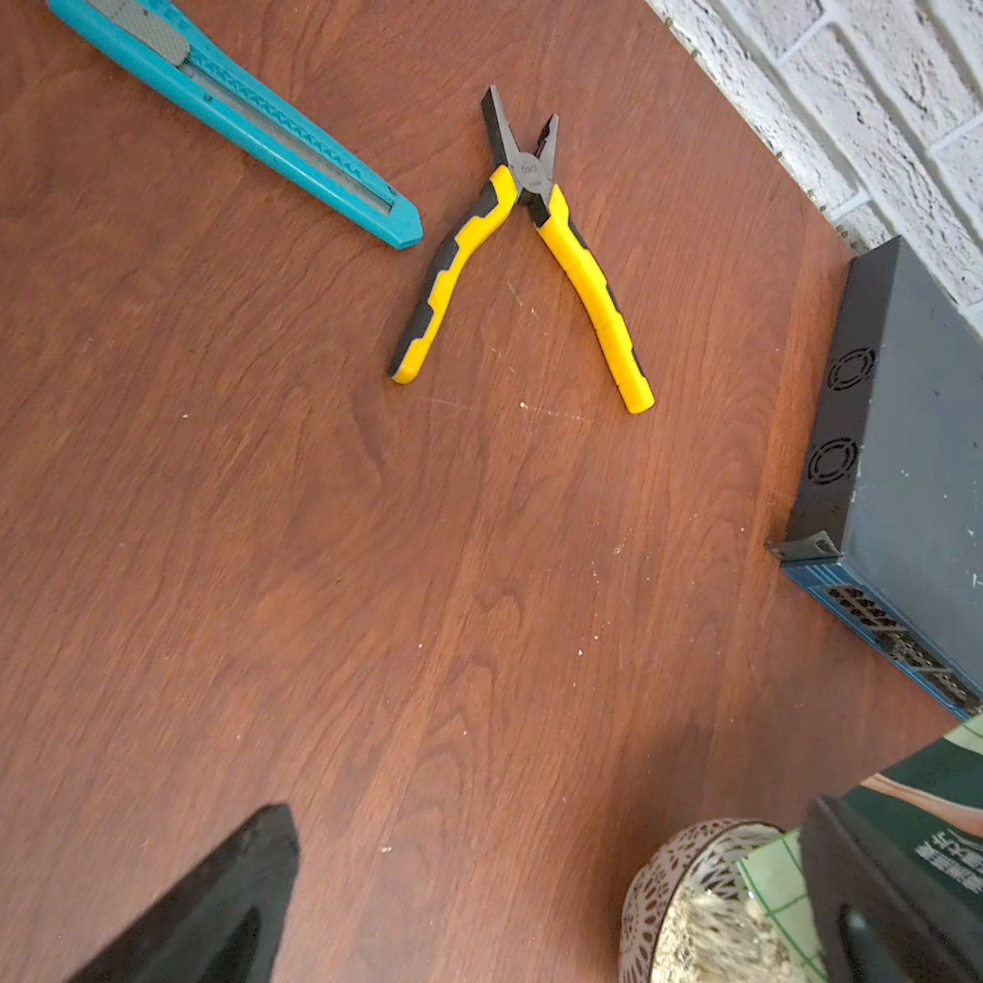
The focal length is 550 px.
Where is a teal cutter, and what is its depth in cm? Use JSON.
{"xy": [142, 35], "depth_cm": 20.5}
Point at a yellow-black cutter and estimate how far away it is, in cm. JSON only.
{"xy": [524, 172], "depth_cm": 28.8}
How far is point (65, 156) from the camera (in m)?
0.199
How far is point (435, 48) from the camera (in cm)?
28.9
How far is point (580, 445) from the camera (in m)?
0.302
